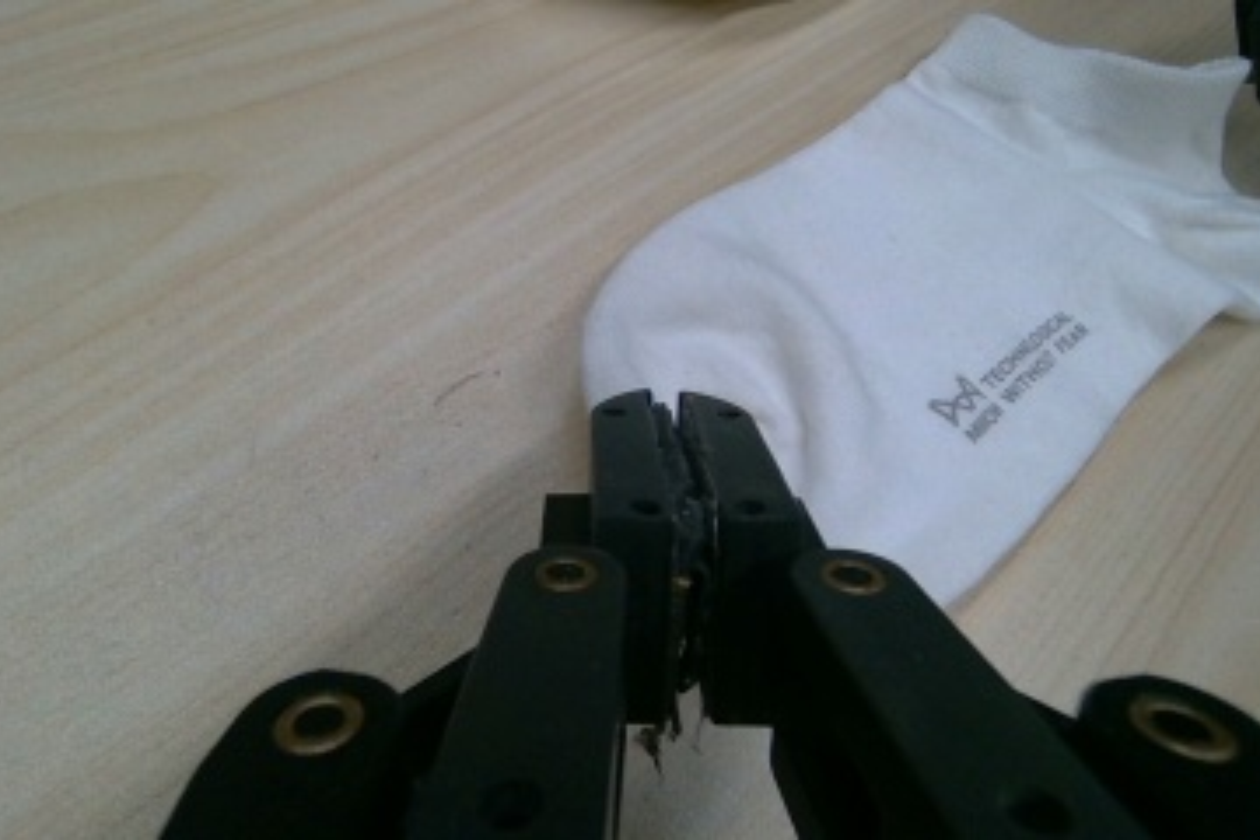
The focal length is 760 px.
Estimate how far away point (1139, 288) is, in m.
0.157
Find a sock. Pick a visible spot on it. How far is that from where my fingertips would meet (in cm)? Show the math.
Where the fingertips would meet: at (670, 434), depth ≈ 11.2 cm
Sock: at (929, 292), depth ≈ 14.9 cm
Ahead = object depth - fingertip depth = 14.9 - 11.2 = 3.7 cm
Right of the fingertips ≈ 5.4 cm
Down from the fingertips ≈ -2.7 cm
Straight-line distance = √(ahead² + right² + down²) = √(3.7² + 5.4² + (-2.7)²) = 7.1 cm
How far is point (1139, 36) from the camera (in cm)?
21.6
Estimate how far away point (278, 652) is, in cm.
10.1
